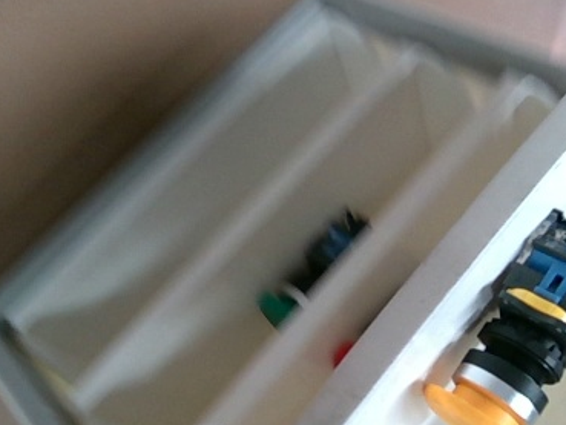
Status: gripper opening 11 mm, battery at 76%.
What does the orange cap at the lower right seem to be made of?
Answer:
plastic
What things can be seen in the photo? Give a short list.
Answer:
push buttons, a divided tray, a brown surface
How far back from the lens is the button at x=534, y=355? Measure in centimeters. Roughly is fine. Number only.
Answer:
18
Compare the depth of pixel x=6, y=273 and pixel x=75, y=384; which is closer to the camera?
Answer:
pixel x=75, y=384
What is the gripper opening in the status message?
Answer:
11 mm
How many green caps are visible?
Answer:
There is one green cap.
